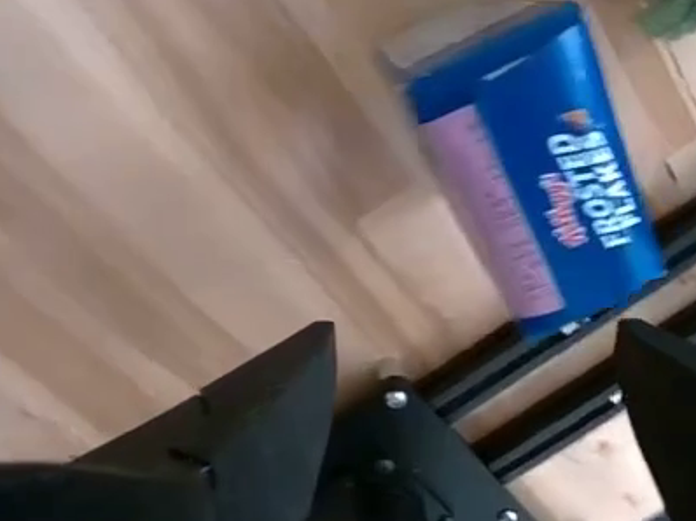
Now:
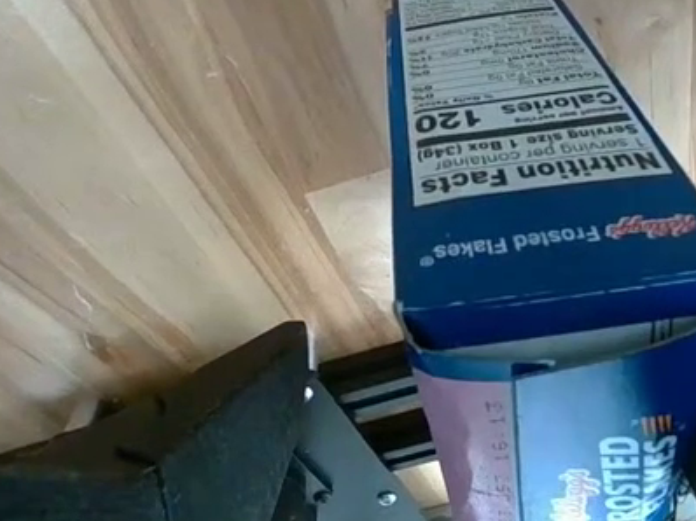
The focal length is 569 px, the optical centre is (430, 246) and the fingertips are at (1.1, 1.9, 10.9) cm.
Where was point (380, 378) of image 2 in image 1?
[461, 377]
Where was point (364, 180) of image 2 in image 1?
[399, 196]
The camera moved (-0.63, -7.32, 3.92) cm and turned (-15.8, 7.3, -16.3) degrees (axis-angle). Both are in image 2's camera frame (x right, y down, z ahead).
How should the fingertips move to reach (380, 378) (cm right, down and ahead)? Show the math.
Match in image 1: (461, 377)
Lens distortion: small
Without the rotation = (461, 377) rotated by (15.8, -7.3, 16.3) degrees = (374, 213)
Parallax in y = 213 − 378 = -165 px
Pixels from centre = 213 − 246 = -33 px
Depth = (focal length × move down − pixels from centre × move ahead) / parallax = (569 × (-7.32) − (-33) × 3.92) / (-165) = (-4165.08 − (-129.36)) / (-165) = -4035.72 / (-165) = 24.5 cm
Right of the camera = (x − centre x) × depth / focal length = (380 − 430) × 24.5 / 569 = -2.2 cm
Down from the camera = (y − centre y) × depth / focal length = (378 − 246) × 24.5 / 569 = 5.7 cm
Offset = (right, down, depth) − fingertips = (-2.2, 5.7, 24.5) − (1.1, 1.9, 10.9) = (-3.3, 3.8, 13.6) cm
Between the fingers? no
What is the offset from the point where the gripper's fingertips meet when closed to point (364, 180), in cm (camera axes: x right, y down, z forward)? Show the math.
Match in image 1: (399, 196)
Lens distortion: small
Without the rotation = (399, 196) rotated by (15.8, -7.3, 16.3) degrees = (362, 11)
Parallax in y = 11 − 180 = -169 px
Pixels from centre = 11 − 246 = -235 px
Depth = (focal length × move down − pixels from centre × move ahead) / parallax = (569 × (-7.32) − (-235) × 3.92) / (-169) = (-4165.08 − (-921.2)) / (-169) = -3243.88 / (-169) = 19.2 cm
Right of the camera = (x − centre x) × depth / focal length = (364 − 430) × 19.2 / 569 = -2.2 cm
Down from the camera = (y − centre y) × depth / focal length = (180 − 246) × 19.2 / 569 = -2.2 cm
Offset = (right, down, depth) − fingertips = (-2.2, -2.2, 19.2) − (1.1, 1.9, 10.9) = (-3.3, -4.1, 8.3) cm
Between the fingers? no
